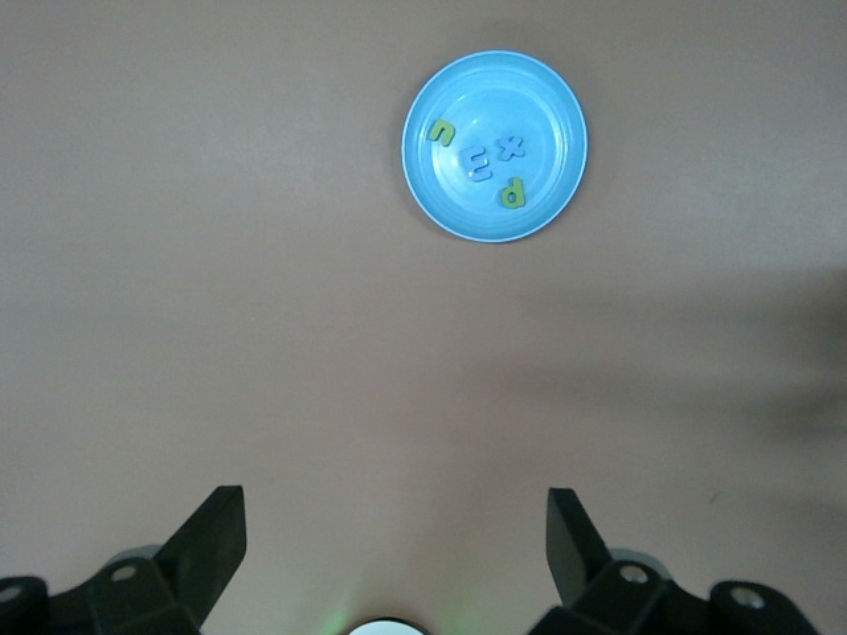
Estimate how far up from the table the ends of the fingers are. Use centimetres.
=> 46.1
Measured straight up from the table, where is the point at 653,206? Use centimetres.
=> 0.0
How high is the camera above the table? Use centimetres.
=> 60.8
